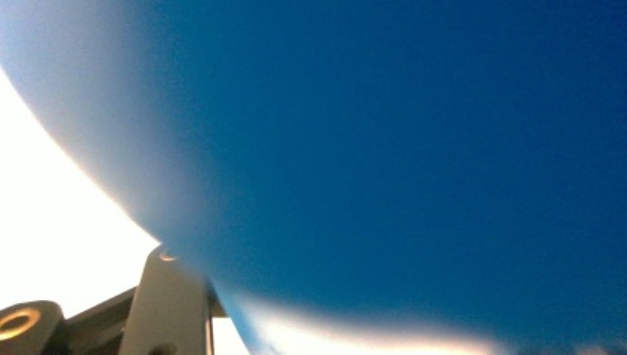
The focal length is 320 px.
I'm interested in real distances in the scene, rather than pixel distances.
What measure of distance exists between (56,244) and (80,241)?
1.4 centimetres

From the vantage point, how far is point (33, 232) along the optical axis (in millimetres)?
190

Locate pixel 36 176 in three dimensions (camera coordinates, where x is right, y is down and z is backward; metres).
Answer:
(-0.190, 0.000, -0.218)

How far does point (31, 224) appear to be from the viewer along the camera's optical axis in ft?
0.635

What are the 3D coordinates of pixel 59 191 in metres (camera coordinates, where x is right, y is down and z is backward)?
(-0.166, 0.009, -0.209)

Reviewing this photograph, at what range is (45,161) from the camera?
0.227 m

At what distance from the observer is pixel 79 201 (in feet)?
0.666

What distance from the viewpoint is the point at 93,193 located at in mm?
208

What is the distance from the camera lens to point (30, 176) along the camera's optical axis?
0.219 m

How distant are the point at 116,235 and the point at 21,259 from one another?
0.165 feet

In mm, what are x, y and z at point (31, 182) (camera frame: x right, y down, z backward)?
(-190, 4, -215)

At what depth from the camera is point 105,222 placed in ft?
0.633

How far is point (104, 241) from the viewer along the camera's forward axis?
185 mm

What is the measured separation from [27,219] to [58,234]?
1.06 inches

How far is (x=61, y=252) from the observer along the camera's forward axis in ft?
0.594
